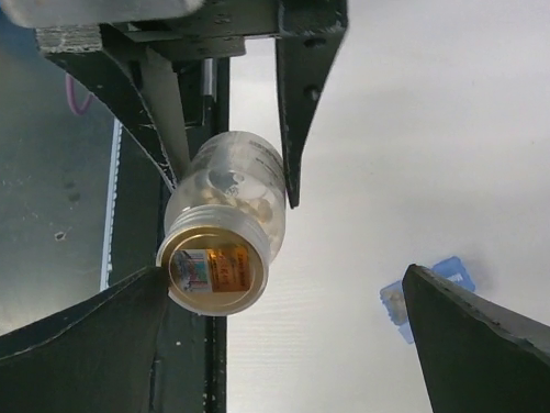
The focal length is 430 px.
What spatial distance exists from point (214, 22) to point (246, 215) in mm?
72

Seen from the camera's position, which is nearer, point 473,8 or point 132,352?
point 132,352

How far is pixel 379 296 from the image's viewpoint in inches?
17.15

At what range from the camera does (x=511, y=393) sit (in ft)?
0.250

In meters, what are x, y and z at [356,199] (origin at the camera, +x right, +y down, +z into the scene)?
(0.090, -0.008, 0.473)

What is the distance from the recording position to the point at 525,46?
493 millimetres

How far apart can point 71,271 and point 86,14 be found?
18.89 inches

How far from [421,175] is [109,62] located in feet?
1.272

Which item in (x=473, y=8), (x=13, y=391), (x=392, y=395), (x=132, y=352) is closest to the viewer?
(x=13, y=391)

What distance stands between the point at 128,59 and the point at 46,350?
11.3 centimetres

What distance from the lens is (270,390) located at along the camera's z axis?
0.427 m

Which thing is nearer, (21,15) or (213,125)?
(21,15)

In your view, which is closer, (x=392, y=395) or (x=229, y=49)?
(x=229, y=49)

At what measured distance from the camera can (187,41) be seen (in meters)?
0.187

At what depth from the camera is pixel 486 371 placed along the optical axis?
86 millimetres

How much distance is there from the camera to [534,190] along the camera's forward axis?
439mm

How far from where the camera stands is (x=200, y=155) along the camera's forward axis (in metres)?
0.207

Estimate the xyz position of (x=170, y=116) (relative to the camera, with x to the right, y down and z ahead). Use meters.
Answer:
(-0.050, -0.042, 0.208)

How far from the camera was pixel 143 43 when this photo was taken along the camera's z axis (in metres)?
0.179

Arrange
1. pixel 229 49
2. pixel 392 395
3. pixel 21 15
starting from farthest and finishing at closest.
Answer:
pixel 392 395
pixel 229 49
pixel 21 15

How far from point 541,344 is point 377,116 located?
448 millimetres

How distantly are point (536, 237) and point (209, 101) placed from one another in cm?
40.4

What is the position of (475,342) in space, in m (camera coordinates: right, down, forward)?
(0.044, 0.030, 0.091)
